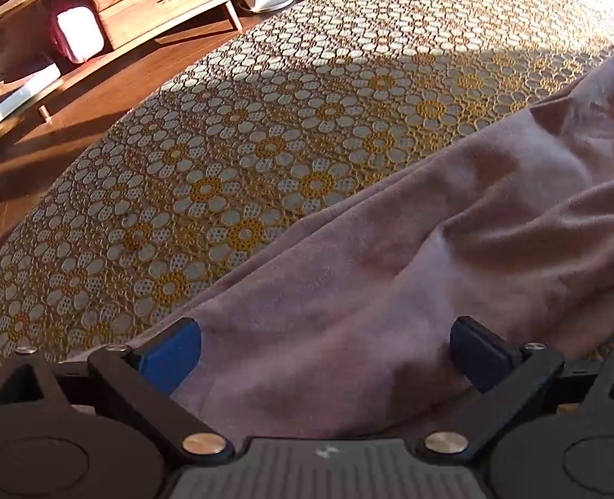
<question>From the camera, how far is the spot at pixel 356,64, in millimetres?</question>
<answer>Roughly 309 millimetres</answer>
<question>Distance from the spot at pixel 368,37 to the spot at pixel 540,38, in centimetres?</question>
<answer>Roughly 16.9 centimetres</answer>
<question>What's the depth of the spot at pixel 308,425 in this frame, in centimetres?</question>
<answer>Roughly 13.8 centimetres</answer>
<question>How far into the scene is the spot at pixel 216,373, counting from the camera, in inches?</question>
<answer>Roughly 5.9 inches</answer>
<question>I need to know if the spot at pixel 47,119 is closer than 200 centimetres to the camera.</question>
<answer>Yes</answer>
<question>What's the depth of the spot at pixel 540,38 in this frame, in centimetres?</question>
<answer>Roughly 30.9 centimetres</answer>
